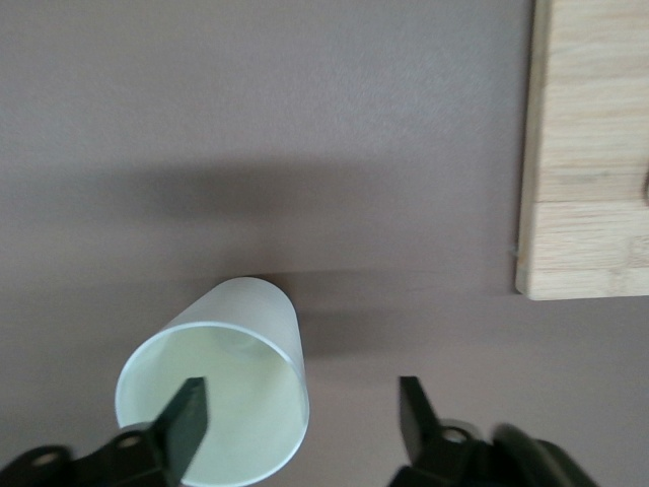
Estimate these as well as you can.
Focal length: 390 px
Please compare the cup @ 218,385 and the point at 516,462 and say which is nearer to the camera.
The point at 516,462
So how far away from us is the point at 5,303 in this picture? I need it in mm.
224 millimeters
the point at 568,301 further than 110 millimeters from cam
Yes
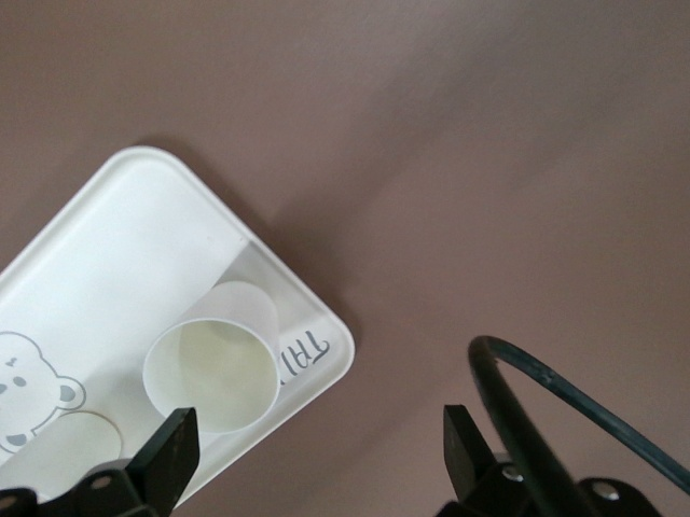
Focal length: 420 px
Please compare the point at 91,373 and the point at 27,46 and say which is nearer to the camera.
The point at 27,46
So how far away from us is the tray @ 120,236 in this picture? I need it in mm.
286 millimeters
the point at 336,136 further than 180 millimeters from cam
Yes
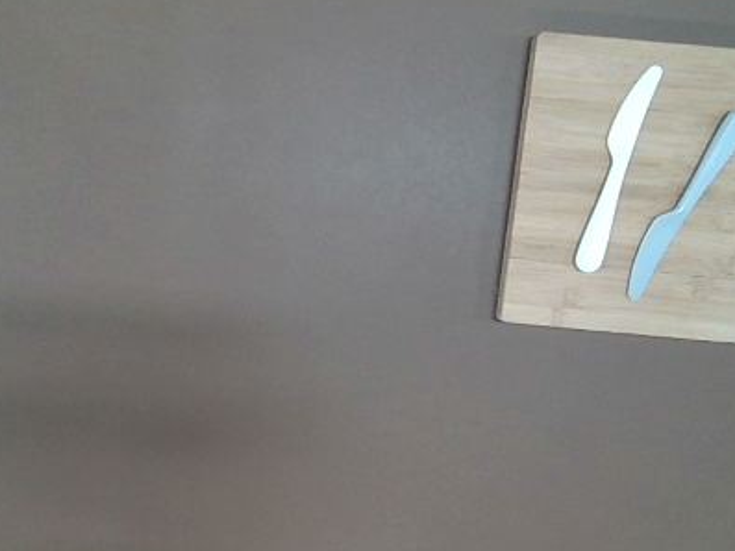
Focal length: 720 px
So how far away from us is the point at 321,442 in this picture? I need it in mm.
634 millimeters
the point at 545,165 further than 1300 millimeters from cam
No
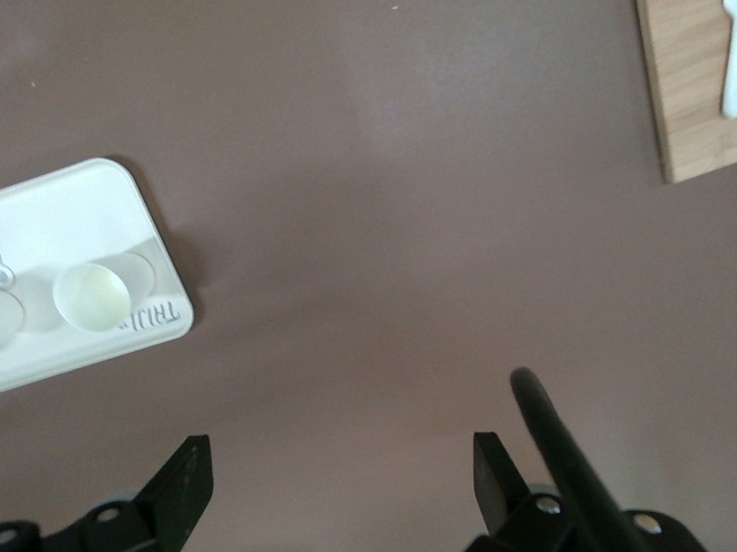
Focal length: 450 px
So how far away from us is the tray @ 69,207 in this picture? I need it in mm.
497 millimeters
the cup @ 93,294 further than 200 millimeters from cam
Yes
